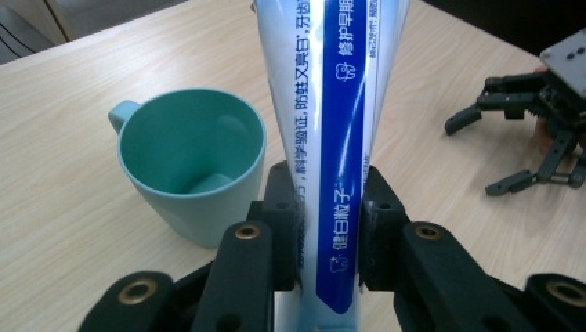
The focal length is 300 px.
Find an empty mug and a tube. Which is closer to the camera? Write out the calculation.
Empty mug: at (190, 162), depth ≈ 24.9 cm
Tube: at (332, 139), depth ≈ 8.1 cm
Compare the depths: 8.1 < 24.9
Closer to the camera: tube
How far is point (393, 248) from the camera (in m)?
0.078
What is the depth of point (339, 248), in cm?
8.4
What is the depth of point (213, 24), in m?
0.430
